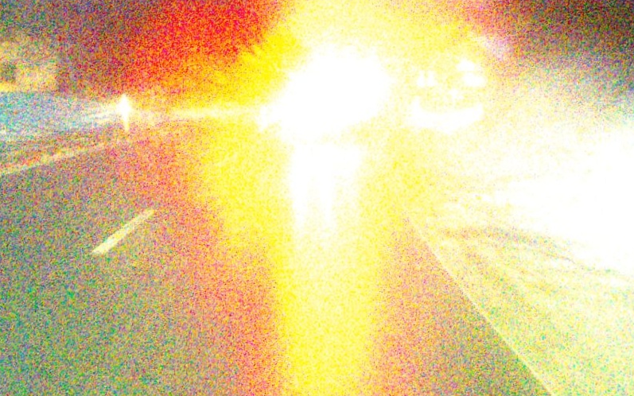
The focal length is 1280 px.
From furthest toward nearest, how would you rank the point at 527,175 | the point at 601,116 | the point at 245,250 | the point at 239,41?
the point at 239,41, the point at 527,175, the point at 601,116, the point at 245,250

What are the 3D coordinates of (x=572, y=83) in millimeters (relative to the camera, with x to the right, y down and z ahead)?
(5228, -2254, 26373)

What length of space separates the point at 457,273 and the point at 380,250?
1961 mm

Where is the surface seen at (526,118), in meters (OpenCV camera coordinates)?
(4.49, -1.63, 27.70)

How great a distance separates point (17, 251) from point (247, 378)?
506cm

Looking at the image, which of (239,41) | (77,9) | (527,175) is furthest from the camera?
(239,41)

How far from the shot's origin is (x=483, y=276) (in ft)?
34.3

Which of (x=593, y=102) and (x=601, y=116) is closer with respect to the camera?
(x=601, y=116)

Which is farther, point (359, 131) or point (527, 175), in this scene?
point (359, 131)

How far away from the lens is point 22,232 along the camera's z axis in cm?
1288

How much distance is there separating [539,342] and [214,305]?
240cm

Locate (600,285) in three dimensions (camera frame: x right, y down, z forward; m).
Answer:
(2.14, 0.62, 9.83)

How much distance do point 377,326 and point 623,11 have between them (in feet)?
67.8

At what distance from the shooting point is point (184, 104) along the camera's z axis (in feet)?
179

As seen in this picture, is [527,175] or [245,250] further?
[527,175]

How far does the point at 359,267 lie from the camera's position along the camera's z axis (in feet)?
35.1

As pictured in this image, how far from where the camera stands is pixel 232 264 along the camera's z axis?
10884mm

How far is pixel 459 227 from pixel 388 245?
6.24ft

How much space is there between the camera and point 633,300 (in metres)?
8.97

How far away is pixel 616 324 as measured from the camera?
8.04 metres

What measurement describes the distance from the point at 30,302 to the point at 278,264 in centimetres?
260

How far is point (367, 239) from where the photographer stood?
42.4 ft

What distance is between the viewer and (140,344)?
306 inches
